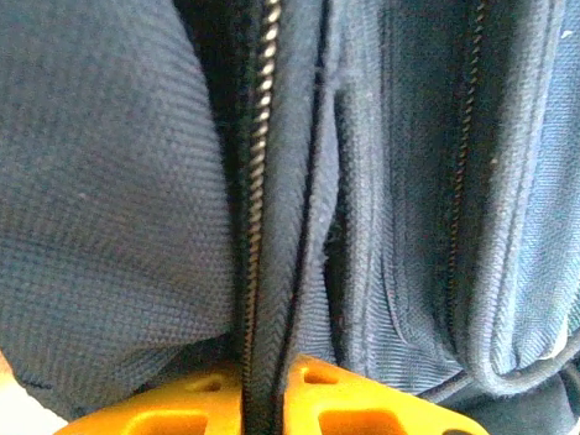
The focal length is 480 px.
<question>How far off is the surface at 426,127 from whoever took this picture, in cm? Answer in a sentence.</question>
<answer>Seen from the camera, the surface at 426,127 lies at a depth of 8 cm.</answer>
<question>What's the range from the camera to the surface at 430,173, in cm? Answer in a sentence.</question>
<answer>Relative to the camera, the surface at 430,173 sits at a depth of 9 cm.</answer>
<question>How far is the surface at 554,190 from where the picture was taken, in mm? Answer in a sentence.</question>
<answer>In camera coordinates, the surface at 554,190 has a depth of 99 mm.</answer>
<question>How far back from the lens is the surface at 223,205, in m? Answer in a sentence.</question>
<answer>Measured from the camera, the surface at 223,205 is 0.06 m away.</answer>
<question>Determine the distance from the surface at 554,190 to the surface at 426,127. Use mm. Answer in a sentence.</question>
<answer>The actual distance between the surface at 554,190 and the surface at 426,127 is close to 34 mm.</answer>
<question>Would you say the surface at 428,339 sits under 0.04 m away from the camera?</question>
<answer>no</answer>
